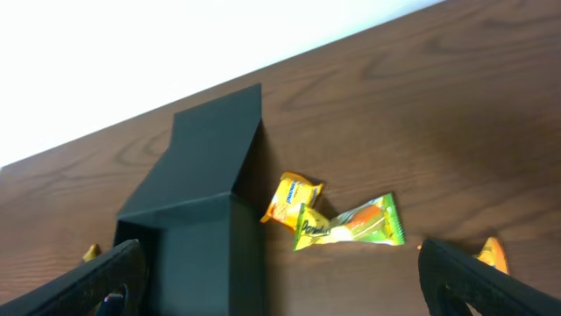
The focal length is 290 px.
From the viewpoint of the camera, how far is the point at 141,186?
444mm

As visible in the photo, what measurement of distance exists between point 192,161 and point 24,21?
35.0 centimetres

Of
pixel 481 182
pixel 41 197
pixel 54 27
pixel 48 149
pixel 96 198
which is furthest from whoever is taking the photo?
pixel 48 149

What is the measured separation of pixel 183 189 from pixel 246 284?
15.2cm

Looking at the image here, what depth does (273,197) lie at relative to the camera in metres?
0.40

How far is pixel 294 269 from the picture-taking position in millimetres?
350

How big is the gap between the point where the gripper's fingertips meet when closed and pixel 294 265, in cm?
27.7

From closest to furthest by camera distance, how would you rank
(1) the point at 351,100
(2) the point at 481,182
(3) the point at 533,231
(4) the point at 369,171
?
(3) the point at 533,231
(2) the point at 481,182
(4) the point at 369,171
(1) the point at 351,100

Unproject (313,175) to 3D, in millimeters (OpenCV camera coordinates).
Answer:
(49, 26, 392)

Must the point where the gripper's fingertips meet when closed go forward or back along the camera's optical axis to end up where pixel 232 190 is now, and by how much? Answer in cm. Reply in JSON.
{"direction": "forward", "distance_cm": 24.8}

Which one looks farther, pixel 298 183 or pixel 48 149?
pixel 48 149

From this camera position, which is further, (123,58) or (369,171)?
(123,58)

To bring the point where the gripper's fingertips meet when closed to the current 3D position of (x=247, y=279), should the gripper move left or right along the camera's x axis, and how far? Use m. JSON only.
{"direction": "left", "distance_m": 0.035}

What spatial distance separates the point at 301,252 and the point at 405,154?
0.581 feet

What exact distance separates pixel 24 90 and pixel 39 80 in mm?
58

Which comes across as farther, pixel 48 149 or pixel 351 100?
pixel 48 149

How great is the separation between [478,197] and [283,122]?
27.2 cm

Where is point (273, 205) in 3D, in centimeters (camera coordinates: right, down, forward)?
(-0.6, 6.4, 37.2)

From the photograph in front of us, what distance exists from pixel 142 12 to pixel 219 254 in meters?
0.38

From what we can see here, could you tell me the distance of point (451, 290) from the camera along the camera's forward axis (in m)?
0.08

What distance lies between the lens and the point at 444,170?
0.33 meters

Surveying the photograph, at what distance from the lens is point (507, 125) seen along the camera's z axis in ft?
1.04

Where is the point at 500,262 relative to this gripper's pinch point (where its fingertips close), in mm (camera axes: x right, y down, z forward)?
(201, 60, 159)

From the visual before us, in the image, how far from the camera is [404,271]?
0.30 metres

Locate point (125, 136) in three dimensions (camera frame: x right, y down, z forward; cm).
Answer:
(-33.2, -4.4, 61.8)

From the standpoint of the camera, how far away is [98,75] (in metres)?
0.55

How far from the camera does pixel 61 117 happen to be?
663 mm
